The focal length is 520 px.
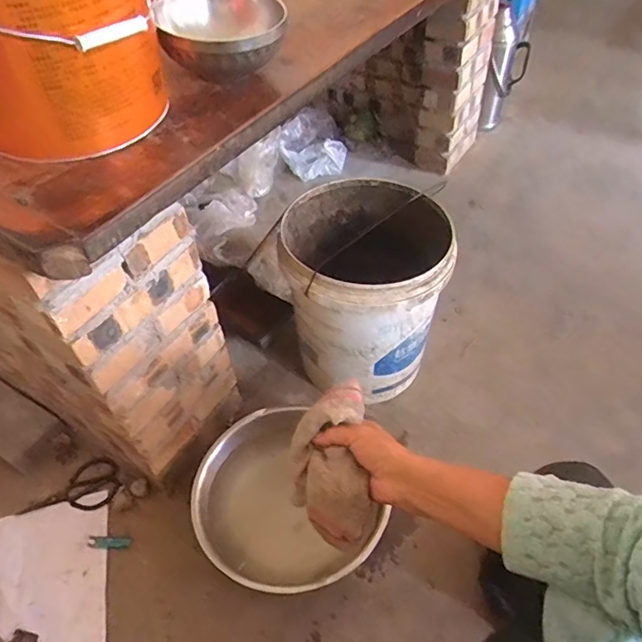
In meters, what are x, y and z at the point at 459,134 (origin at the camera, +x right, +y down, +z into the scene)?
(0.414, -0.558, 1.560)

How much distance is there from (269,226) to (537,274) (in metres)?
0.768

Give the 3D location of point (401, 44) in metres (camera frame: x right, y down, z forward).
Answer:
(0.238, -0.812, 1.530)

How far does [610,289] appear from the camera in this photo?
130.1 centimetres

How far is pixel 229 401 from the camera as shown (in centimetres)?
101.4

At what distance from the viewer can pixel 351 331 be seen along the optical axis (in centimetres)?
88.0

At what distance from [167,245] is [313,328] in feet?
1.048

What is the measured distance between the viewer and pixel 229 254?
1330 mm

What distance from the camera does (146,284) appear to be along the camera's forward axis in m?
0.717

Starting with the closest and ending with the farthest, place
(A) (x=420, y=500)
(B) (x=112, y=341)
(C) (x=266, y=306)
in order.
1. (A) (x=420, y=500)
2. (B) (x=112, y=341)
3. (C) (x=266, y=306)

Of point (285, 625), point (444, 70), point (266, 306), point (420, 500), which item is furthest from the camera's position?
point (444, 70)

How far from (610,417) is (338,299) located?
737 millimetres

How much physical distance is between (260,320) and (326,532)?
2.142 ft

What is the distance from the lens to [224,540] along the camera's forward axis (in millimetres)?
830

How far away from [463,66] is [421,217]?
0.733 metres

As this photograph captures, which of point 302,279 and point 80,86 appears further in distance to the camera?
point 302,279

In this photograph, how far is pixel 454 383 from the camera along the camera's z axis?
1105mm

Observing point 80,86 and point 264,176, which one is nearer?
point 80,86

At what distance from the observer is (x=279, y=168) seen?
5.289 ft

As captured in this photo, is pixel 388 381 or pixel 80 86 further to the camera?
pixel 388 381

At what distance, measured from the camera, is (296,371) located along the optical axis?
112.6cm

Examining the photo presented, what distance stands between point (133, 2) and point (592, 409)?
1.127m

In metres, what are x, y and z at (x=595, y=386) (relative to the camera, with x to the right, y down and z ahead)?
(0.627, 0.150, 1.188)
